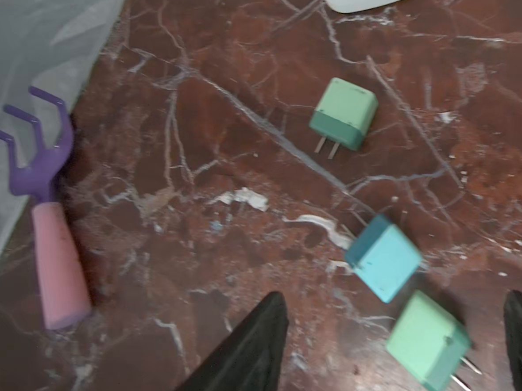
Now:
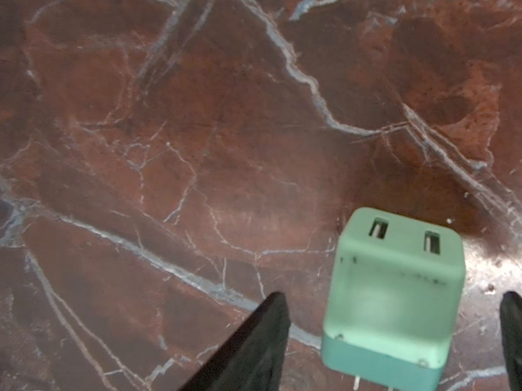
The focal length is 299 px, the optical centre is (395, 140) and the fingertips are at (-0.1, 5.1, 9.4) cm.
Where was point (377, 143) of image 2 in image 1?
[354, 66]
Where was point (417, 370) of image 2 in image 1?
[347, 127]
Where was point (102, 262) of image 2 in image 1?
[210, 102]
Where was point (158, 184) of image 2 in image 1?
[258, 70]
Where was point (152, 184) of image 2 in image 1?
[256, 69]
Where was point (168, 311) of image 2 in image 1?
[229, 131]
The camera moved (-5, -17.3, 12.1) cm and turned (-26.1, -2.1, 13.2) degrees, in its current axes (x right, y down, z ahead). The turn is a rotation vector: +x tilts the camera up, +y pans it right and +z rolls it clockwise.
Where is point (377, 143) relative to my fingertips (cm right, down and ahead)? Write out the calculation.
Same point in image 1: (354, 66)
Lens distortion: small
Corrected for the turn = (354, 66) rotated by (26.1, 2.1, -13.2) degrees = (318, -93)
Shift in y = -93 - 143 = -236 px
Pixels from centre = -93 - 140 = -233 px
Depth = (focal length × move down - pixels from centre × move ahead) / shift = (299 × (-17.3) - (-233) × 12.1) / (-236) = (-5172.7 - (-2819.3)) / (-236) = -2353.4 / (-236) = 10.0 cm
Right of the camera = (x - centre x) × depth / focal length = (377 - 395) × 10.0 / 299 = -0.6 cm
Down from the camera = (y - centre y) × depth / focal length = (143 - 140) × 10.0 / 299 = 0.1 cm
From the fingertips = (right, down, depth) - fingertips = (-0.6, 0.1, 10.0) - (-0.1, 5.1, 9.4) = (-0.5, -5.0, 0.6) cm
Between the fingers? no
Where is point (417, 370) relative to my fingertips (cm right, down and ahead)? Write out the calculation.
Same point in image 1: (347, 127)
Lens distortion: small
Corrected for the turn = (347, 127) rotated by (26.1, 2.1, -13.2) degrees = (334, -9)
Shift in y = -9 - 370 = -379 px
Pixels from centre = -9 - 140 = -149 px
Depth = (focal length × move down - pixels from centre × move ahead) / shift = (299 × (-17.3) - (-149) × 12.1) / (-379) = (-5172.7 - (-1802.9)) / (-379) = -3369.8 / (-379) = 8.9 cm
Right of the camera ≈ 0.7 cm
Down from the camera ≈ 6.4 cm
From the fingertips = (right, down, depth) - fingertips = (0.7, 6.4, 8.9) - (-0.1, 5.1, 9.4) = (0.8, 1.3, -0.5) cm
Between the fingers? yes
